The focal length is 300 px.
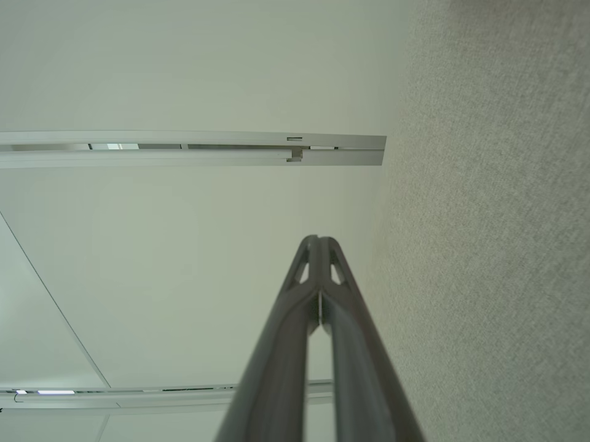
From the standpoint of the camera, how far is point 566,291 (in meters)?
0.130

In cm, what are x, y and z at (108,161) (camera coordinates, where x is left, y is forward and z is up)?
(41.4, 68.9, 13.2)

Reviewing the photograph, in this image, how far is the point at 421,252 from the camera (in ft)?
0.894

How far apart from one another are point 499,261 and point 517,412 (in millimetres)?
86

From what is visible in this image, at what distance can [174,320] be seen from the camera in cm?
95.2

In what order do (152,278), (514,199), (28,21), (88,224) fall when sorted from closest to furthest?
(514,199), (28,21), (88,224), (152,278)

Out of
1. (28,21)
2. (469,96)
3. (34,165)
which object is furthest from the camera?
(34,165)

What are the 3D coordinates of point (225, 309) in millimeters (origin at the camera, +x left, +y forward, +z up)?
(209, 940, -273)

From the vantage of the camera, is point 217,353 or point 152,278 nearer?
point 152,278

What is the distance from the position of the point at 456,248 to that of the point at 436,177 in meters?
0.064

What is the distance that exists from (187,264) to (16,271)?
464mm

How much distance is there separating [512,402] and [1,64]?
37.52 inches

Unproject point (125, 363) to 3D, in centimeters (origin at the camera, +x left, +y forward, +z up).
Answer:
(57.8, 105.2, -49.0)

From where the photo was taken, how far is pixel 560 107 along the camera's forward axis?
0.427 feet

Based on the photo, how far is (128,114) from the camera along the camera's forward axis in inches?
26.53

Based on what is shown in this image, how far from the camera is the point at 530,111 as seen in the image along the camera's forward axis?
0.147 metres

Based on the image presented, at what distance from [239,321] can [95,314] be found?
1.407 feet

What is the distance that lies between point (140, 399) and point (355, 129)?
119.6 centimetres

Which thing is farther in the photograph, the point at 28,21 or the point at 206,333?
the point at 206,333

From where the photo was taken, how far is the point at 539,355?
145mm

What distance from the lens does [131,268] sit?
0.841 meters

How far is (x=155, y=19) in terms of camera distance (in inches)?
22.85

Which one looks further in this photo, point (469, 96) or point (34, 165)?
point (34, 165)
